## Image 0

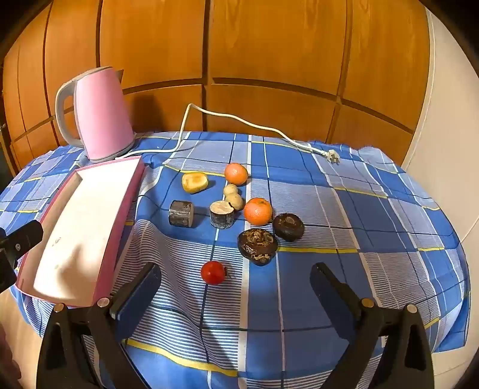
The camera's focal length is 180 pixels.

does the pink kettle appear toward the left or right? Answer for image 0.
left
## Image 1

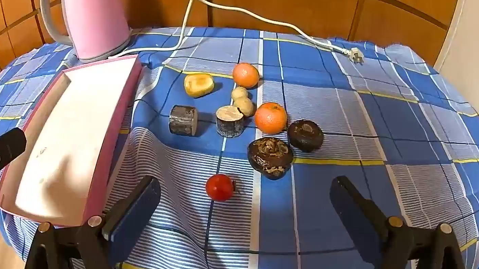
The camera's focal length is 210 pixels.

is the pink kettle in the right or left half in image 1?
left
